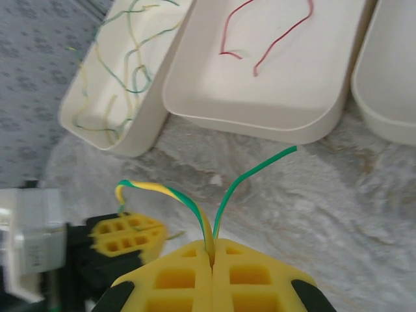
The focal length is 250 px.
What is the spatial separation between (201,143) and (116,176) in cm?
20.4

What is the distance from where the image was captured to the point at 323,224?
298mm

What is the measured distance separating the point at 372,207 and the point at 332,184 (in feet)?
0.155

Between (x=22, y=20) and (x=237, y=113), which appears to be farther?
(x=22, y=20)

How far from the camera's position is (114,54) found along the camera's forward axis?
60.6cm

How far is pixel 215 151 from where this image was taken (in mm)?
407

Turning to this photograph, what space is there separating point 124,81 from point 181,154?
0.267 metres

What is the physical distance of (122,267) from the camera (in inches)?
7.86

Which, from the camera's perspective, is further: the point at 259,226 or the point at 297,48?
the point at 297,48

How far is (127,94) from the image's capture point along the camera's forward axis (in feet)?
1.863

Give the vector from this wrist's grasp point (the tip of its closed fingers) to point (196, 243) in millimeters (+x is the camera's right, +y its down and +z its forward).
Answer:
(-5, -5, -7)

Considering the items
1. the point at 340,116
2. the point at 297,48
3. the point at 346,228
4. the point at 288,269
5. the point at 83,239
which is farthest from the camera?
the point at 297,48

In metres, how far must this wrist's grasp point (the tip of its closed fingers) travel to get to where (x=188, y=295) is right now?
0.035

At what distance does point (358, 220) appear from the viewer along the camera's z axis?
0.281 meters

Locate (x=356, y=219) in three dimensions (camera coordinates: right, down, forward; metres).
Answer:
(0.166, 0.072, 0.282)

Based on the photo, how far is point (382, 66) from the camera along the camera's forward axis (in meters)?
0.300

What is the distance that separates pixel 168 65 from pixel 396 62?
0.322 meters

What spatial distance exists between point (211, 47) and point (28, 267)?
0.418 metres

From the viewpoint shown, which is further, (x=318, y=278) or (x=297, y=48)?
(x=297, y=48)

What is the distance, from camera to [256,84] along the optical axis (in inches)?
15.68

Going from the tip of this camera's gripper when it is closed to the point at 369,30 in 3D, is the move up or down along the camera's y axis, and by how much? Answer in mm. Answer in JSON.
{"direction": "up", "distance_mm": 162}

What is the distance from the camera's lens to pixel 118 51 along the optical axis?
60.9 centimetres

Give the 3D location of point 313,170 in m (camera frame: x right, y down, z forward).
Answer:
(0.133, 0.018, 0.321)

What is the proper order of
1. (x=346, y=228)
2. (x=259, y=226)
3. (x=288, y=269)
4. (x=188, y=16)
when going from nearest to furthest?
(x=288, y=269) → (x=346, y=228) → (x=259, y=226) → (x=188, y=16)

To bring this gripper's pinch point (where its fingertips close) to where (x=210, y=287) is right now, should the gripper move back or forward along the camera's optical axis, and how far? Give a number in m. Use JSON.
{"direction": "back", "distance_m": 0.033}

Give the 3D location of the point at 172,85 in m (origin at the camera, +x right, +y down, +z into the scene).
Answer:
(-0.059, -0.113, 0.404)

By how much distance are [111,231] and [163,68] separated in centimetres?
29.2
